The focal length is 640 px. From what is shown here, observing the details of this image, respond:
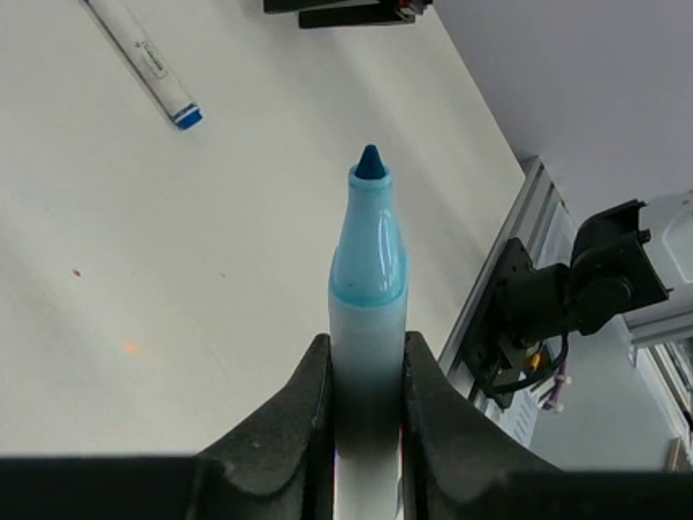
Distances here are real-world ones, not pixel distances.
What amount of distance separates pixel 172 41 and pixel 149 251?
0.450 ft

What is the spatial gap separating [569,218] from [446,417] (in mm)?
799

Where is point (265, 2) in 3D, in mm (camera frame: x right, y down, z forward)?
(-52, -167, 413)

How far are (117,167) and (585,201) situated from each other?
0.657 metres

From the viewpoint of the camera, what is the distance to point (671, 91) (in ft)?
2.325

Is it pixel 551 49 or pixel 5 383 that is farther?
pixel 551 49

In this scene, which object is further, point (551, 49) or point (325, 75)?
point (551, 49)

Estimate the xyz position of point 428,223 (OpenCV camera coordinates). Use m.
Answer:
(0.071, -0.031, 0.543)

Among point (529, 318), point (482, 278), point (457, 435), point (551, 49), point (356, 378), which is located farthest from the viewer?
point (551, 49)

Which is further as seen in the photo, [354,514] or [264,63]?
[264,63]

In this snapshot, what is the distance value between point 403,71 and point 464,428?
0.551m

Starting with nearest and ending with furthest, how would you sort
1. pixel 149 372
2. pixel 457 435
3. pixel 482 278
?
pixel 457 435
pixel 149 372
pixel 482 278

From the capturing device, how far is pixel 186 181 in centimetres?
34.9

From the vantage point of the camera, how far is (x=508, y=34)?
752 millimetres

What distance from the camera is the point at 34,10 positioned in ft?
1.021

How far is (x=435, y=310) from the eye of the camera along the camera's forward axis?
50.8 cm

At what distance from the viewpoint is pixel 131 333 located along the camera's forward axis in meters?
0.295

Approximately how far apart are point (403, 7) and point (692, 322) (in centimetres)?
64.9

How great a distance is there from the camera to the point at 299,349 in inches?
14.73

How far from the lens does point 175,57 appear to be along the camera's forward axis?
1.225 ft

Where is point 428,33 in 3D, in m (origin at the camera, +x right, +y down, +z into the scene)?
(0.088, -0.242, 0.673)

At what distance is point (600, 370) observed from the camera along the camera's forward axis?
0.743 m

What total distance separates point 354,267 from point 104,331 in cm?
20.9
